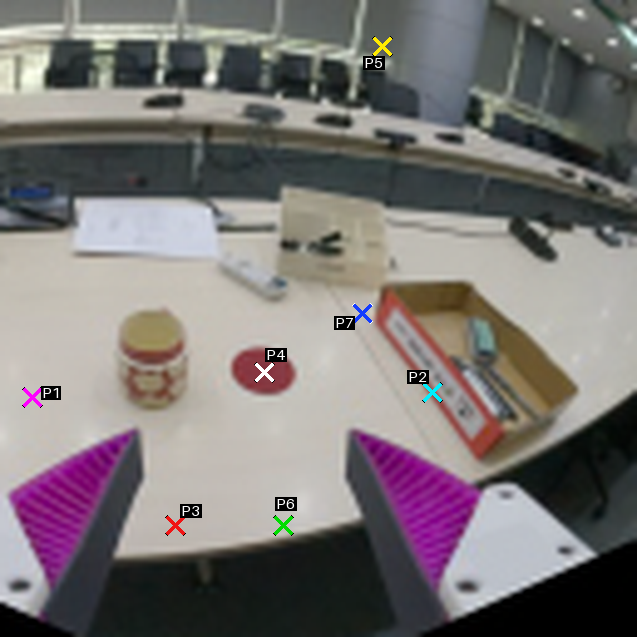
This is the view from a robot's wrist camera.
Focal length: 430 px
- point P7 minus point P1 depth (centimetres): 32.9
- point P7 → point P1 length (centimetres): 55.6
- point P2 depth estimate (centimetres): 64.0
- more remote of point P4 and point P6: point P4
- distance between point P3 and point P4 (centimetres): 26.2
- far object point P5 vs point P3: point P5
